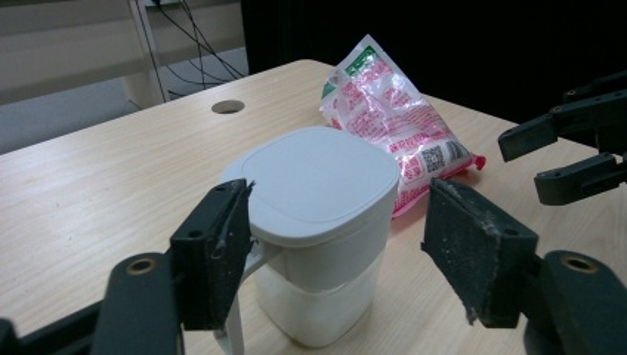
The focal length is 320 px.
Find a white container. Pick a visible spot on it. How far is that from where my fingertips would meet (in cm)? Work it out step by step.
Where the fingertips would meet: at (340, 198), depth ≈ 11.4 cm
White container: at (326, 176), depth ≈ 16.1 cm
Ahead = object depth - fingertip depth = 16.1 - 11.4 = 4.7 cm
Right of the fingertips ≈ -0.3 cm
Down from the fingertips ≈ -0.8 cm
Total distance = sqrt(ahead^2 + right^2 + down^2) = sqrt(4.7^2 + (-0.3)^2 + (-0.8)^2) = 4.8 cm
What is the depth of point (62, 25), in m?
1.235
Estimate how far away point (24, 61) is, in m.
1.206
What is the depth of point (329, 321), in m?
0.191
